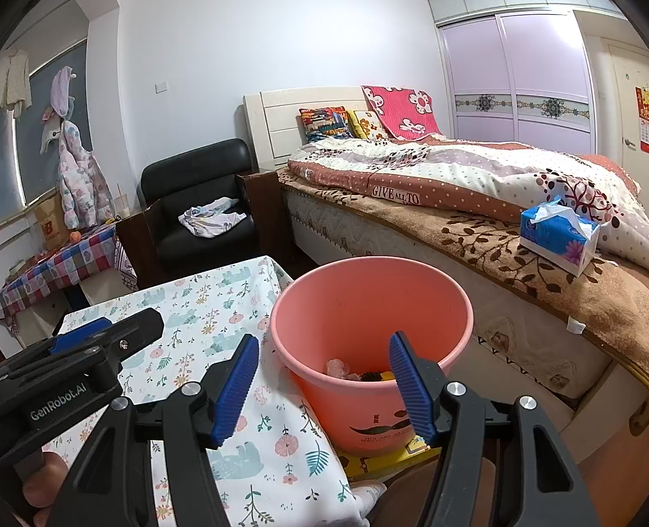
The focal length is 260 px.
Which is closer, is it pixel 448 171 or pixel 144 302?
pixel 144 302

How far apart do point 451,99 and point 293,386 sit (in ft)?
10.95

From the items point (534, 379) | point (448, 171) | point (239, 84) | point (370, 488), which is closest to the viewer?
point (370, 488)

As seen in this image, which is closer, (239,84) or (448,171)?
(448,171)

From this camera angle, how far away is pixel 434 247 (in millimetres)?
515

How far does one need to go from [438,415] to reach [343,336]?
13.44 inches

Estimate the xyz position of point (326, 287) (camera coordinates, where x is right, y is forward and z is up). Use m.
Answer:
(0.003, 0.369, -0.034)

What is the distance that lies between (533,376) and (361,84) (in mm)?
2441

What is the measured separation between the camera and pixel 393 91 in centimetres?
200.7

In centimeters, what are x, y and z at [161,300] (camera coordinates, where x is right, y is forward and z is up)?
(-30.2, 41.6, -6.7)

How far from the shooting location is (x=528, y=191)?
0.38 m

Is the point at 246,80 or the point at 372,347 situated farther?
the point at 246,80

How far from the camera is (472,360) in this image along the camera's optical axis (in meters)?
0.50

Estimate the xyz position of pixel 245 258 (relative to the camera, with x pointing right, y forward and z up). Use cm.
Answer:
(-41.5, 133.9, 2.9)

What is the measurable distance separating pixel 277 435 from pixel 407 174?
656 millimetres

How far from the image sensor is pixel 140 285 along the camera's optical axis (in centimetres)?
115.4

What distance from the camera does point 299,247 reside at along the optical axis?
1.49m

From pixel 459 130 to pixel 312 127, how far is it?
6.391 feet

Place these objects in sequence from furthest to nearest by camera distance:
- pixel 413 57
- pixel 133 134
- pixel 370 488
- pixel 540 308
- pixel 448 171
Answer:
1. pixel 413 57
2. pixel 133 134
3. pixel 448 171
4. pixel 540 308
5. pixel 370 488

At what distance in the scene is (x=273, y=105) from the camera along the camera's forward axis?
1.66 meters

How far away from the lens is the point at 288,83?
1.73m

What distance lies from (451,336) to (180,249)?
1.26m

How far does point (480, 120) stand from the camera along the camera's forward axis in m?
2.20
